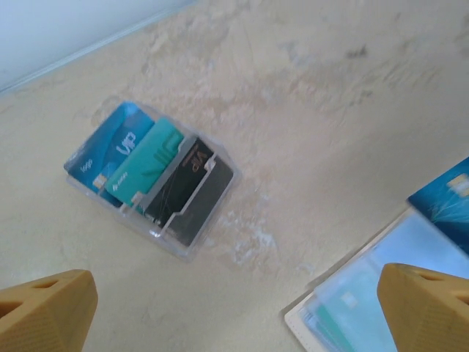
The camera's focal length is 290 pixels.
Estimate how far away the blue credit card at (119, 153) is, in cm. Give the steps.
True size ~ 8.7 cm
Edge pixels: (89, 188), (150, 118)
Size in the image = sqrt((150 - 89)**2 + (188 - 118)**2) = 93 px
Distance = focal length * true size / size in the image = 290 * 8.7 / 93 = 27.1 cm
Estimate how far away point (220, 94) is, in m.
0.369
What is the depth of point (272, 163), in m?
0.307
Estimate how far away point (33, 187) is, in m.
0.330
